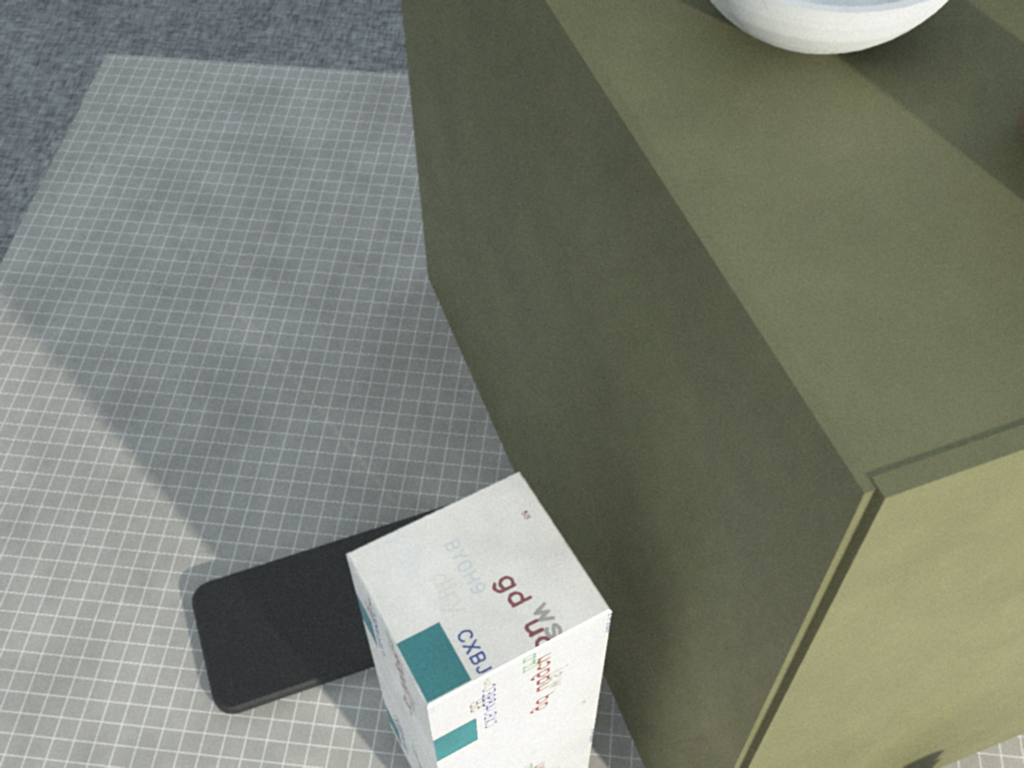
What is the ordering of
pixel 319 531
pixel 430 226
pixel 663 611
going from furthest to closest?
pixel 430 226
pixel 319 531
pixel 663 611

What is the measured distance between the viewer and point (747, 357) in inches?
12.06

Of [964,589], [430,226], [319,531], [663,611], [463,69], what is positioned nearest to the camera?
[964,589]

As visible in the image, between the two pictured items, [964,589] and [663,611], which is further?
[663,611]

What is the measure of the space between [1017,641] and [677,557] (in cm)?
13.0

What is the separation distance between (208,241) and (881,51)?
53.4cm

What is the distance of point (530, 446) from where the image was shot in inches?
23.94

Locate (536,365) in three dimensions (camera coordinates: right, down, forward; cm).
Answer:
(1.2, -0.9, 54.1)

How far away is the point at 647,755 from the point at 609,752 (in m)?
0.025

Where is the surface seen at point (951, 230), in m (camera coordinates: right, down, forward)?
(0.121, -0.042, 0.315)

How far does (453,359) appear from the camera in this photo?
2.373 feet

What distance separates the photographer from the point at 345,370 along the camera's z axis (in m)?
0.719

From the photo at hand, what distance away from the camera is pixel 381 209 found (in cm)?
80.2

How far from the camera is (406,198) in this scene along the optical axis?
0.808 metres

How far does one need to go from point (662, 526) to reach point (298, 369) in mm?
357

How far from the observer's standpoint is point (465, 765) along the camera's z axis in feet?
1.519

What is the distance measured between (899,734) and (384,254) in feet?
1.497

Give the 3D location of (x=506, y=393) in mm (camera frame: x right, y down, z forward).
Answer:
(-3, 5, 628)

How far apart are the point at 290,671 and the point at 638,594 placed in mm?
209

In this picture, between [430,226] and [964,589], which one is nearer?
[964,589]

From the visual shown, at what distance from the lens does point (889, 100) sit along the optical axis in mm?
347

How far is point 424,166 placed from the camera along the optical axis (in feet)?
2.173
